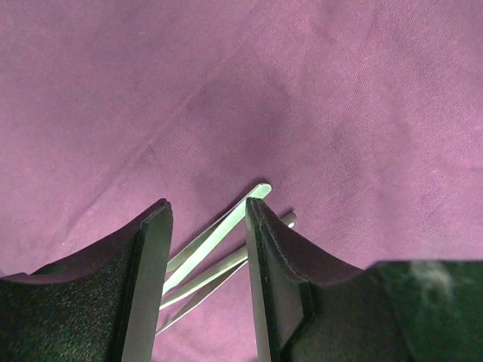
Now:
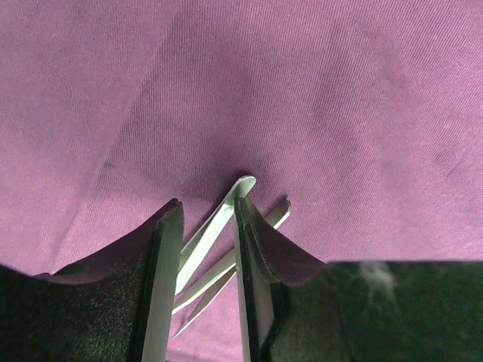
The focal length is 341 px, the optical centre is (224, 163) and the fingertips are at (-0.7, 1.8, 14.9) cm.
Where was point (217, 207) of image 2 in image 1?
[232, 208]
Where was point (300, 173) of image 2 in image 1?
[309, 190]
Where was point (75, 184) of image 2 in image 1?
[113, 162]
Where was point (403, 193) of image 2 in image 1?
[390, 224]
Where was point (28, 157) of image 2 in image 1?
[80, 129]
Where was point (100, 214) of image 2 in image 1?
[125, 195]
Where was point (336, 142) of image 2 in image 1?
[344, 168]
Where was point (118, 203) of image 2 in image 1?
[144, 188]
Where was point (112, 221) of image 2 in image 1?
[133, 205]
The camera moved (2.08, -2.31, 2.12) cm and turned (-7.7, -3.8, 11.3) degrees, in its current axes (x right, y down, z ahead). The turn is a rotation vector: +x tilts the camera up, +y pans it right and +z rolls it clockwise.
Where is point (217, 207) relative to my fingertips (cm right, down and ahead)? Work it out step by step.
Same point in image 1: (232, 208)
Lens distortion: small
With the camera's turn undone = (232, 208) rotated by (7.7, 3.8, -11.3) degrees = (259, 158)
Shift in y = 158 - 207 = -49 px
Pixels from centre = 158 - 163 = -5 px
Depth = (focal length * move down - pixels from centre * move ahead) / shift = (341 * (-2.31) - (-5) * 2.12) / (-49) = (-787.71 - (-10.6)) / (-49) = -777.11 / (-49) = 15.9 cm
Right of the camera = (x - centre x) * depth / focal length = (217 - 224) * 15.9 / 341 = -0.3 cm
Down from the camera = (y - centre y) * depth / focal length = (207 - 163) * 15.9 / 341 = 2.1 cm
Offset = (right, down, depth) - fingertips = (-0.3, 2.1, 15.9) - (-0.7, 1.8, 14.9) = (0.4, 0.3, 1.0) cm
Is that point where the fingertips would close? yes
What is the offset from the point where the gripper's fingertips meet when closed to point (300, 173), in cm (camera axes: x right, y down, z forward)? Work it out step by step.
Same point in image 1: (309, 190)
Lens distortion: small
With the camera's turn undone = (309, 190) rotated by (7.7, 3.8, -11.3) degrees = (333, 125)
Shift in y = 125 - 173 = -48 px
Pixels from centre = 125 - 163 = -38 px
Depth = (focal length * move down - pixels from centre * move ahead) / shift = (341 * (-2.31) - (-38) * 2.12) / (-48) = (-787.71 - (-80.56)) / (-48) = -707.15 / (-48) = 14.7 cm
Right of the camera = (x - centre x) * depth / focal length = (300 - 224) * 14.7 / 341 = 3.3 cm
Down from the camera = (y - centre y) * depth / focal length = (173 - 163) * 14.7 / 341 = 0.4 cm
Offset = (right, down, depth) - fingertips = (3.3, 0.4, 14.7) - (-0.7, 1.8, 14.9) = (4.0, -1.4, -0.2) cm
Is that point where the fingertips would close? maybe
